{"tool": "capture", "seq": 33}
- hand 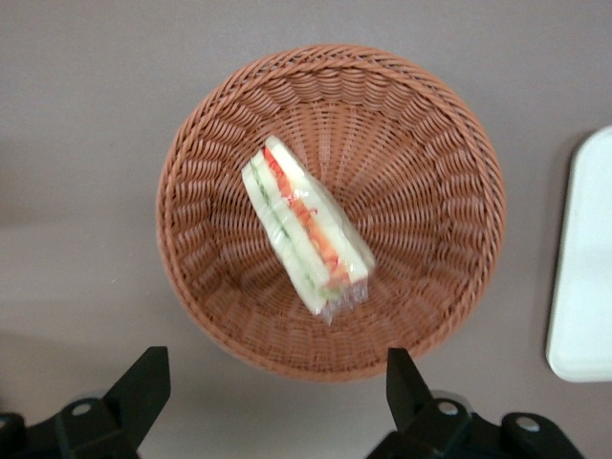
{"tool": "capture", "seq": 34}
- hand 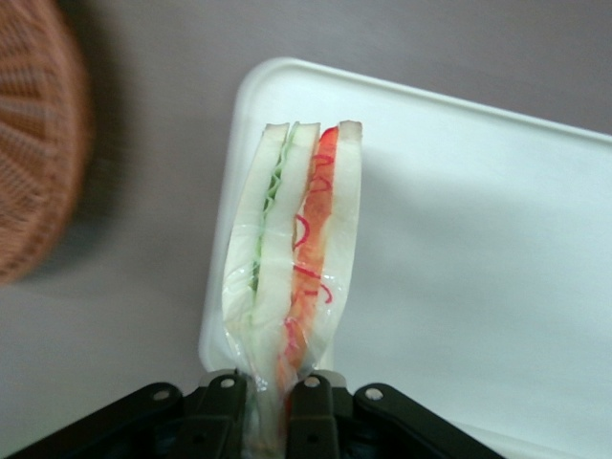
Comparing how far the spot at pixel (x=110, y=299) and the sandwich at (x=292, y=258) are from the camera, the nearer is the sandwich at (x=292, y=258).
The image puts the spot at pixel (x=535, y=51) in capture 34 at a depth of 0.224 meters.
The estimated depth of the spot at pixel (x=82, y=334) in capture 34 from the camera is 0.338 meters.
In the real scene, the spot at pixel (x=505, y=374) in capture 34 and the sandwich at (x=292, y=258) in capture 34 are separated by 0.251 meters, point to point.
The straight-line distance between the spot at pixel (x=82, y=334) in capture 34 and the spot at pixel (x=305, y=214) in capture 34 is 0.302 meters.
